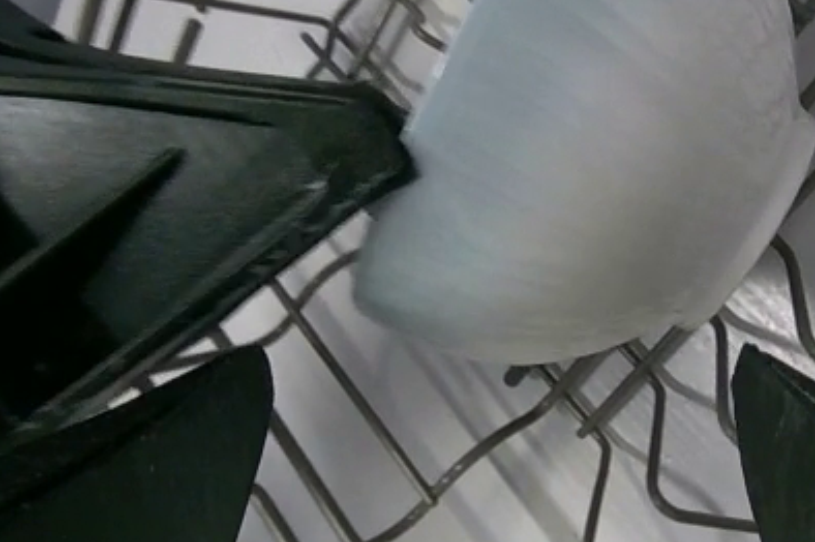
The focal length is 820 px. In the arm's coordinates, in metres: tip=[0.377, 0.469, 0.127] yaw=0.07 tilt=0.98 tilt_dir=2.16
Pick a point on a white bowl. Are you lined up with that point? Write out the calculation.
White bowl: at (609, 137)
Where the gripper would land if lowered vertically: (501, 366)
Gap right in the picture: about 0.028 m
Gap up in the picture: about 0.040 m
Picture right, in the arm's axes = (cos(yaw), sin(yaw)) = (cos(0.07), sin(0.07)) = (0.998, 0.070)
Picture up, in the arm's axes = (-sin(yaw), cos(yaw)) = (-0.070, 0.998)
Move = gap right * picture right + gap up * picture up = 0.028 * (0.998, 0.070) + 0.040 * (-0.070, 0.998) = (0.025, 0.042) m
Goal = tip + move = (0.377, 0.469) + (0.025, 0.042) = (0.402, 0.511) m
Distance to move = sqrt(0.025^2 + 0.042^2) = 0.049 m
Lined up (within 0.02 m)? 0.049 >= 0.02, so no
